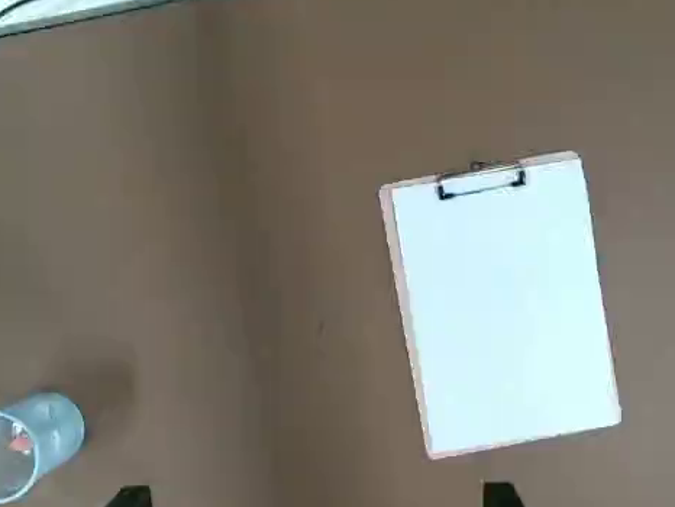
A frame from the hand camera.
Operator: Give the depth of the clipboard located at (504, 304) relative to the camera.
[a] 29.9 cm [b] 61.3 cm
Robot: [b]
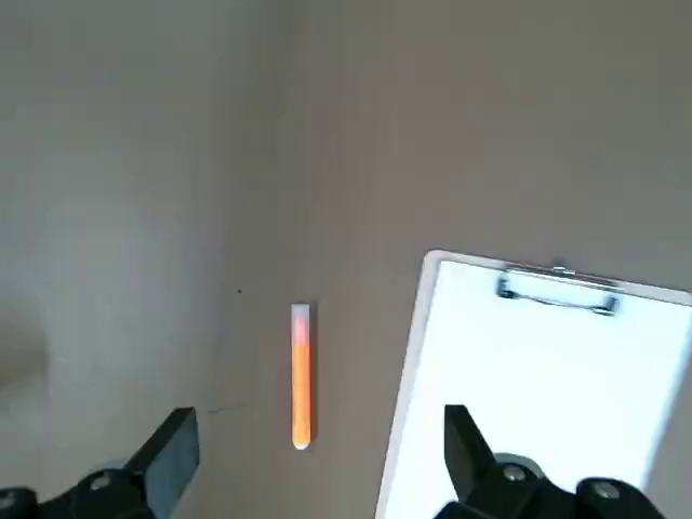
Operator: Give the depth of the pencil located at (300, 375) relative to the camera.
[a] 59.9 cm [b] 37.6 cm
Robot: [b]
